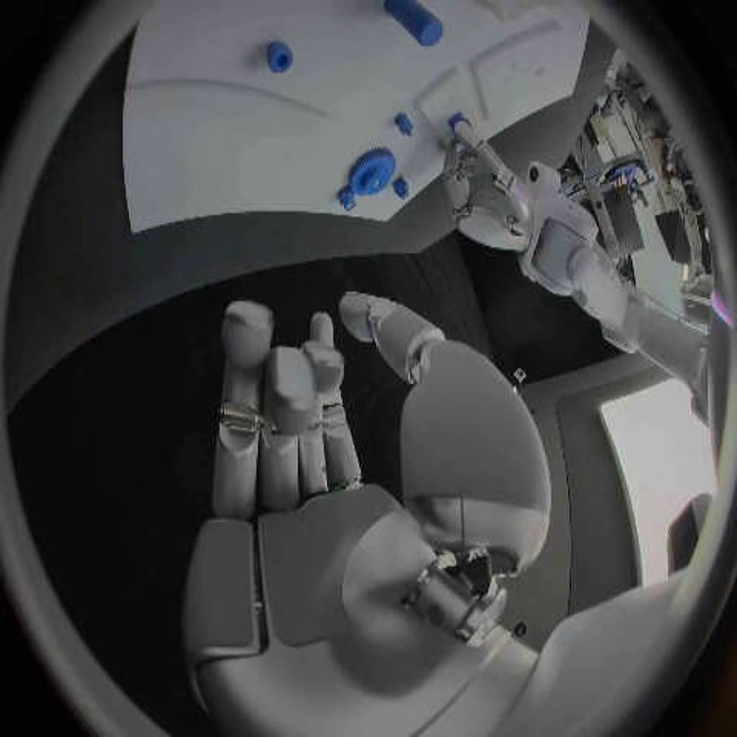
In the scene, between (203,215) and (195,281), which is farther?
(195,281)

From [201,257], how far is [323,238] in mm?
208

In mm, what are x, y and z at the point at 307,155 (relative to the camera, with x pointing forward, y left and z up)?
(154, 51, 160)

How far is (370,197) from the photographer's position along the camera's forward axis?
0.276m

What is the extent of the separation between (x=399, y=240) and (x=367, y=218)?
0.258 m

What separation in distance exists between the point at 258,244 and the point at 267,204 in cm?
7.4

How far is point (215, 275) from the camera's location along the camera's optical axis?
0.247 meters

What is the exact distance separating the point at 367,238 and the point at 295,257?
186 mm

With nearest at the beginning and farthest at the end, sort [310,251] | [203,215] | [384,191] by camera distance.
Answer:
[203,215]
[384,191]
[310,251]

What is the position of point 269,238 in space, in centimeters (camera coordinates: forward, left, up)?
(25.2, 12.9, 14.4)

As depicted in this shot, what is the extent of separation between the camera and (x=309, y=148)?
5.76 inches

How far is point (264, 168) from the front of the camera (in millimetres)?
142

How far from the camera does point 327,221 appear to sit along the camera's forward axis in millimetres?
298

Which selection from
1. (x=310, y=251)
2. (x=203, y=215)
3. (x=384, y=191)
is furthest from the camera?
(x=310, y=251)

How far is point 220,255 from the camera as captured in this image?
8.55 inches

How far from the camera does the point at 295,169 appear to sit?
0.535ft

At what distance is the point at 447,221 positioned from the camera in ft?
1.943

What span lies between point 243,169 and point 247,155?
13mm

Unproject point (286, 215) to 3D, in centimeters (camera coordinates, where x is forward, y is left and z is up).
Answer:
(22.9, 9.7, 15.6)

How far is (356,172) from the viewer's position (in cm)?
19.2

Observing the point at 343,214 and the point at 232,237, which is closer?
the point at 232,237

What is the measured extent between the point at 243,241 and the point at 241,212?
53 millimetres

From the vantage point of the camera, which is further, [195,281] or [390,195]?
[390,195]
